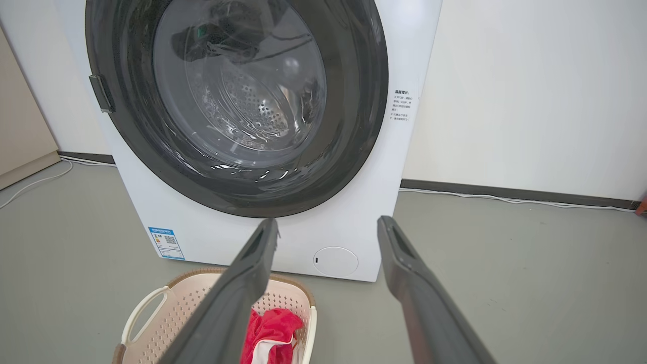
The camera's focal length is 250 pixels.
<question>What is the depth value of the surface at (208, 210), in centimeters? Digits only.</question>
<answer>59.3</answer>
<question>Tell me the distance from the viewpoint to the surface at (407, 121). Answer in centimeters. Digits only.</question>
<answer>42.9</answer>
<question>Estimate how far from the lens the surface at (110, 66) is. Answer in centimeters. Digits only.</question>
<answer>41.2</answer>
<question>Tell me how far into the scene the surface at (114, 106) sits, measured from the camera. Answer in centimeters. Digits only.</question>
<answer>44.5</answer>
